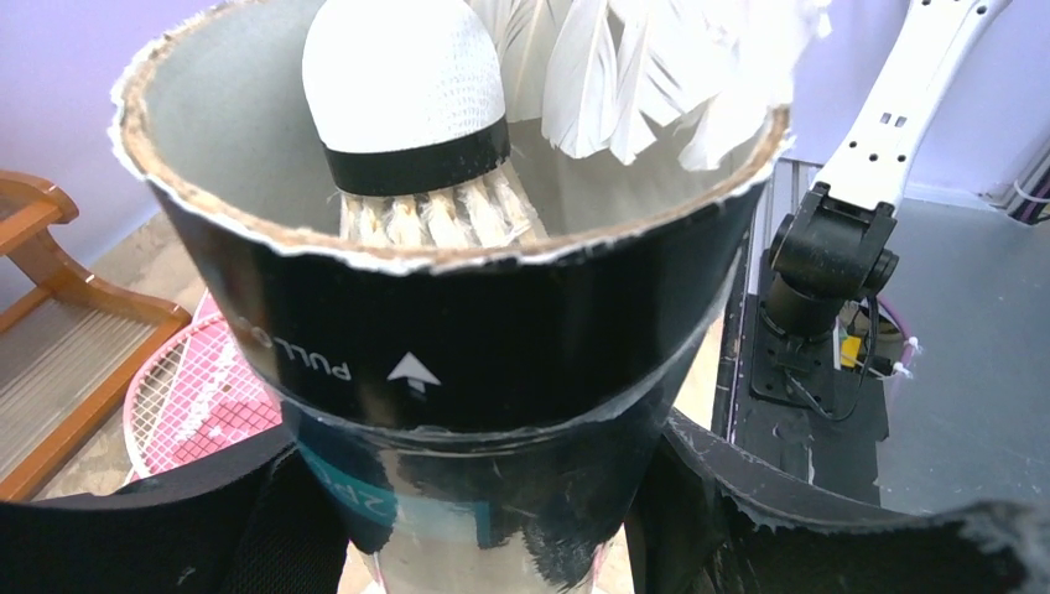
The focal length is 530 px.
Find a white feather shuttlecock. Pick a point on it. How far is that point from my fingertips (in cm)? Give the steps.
Where the fingertips would meet: pixel (504, 392), depth ≈ 14.8 cm
White feather shuttlecock: pixel (403, 83), depth ≈ 7.6 cm
Ahead = object depth - fingertip depth = 7.6 - 14.8 = -7.2 cm
Right of the fingertips ≈ -1.1 cm
Down from the fingertips ≈ -5.6 cm
Straight-line distance = √(ahead² + right² + down²) = √((-7.2)² + (-1.1)² + (-5.6)²) = 9.2 cm
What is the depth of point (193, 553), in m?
0.07
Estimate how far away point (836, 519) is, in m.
0.06
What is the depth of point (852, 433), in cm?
43.9
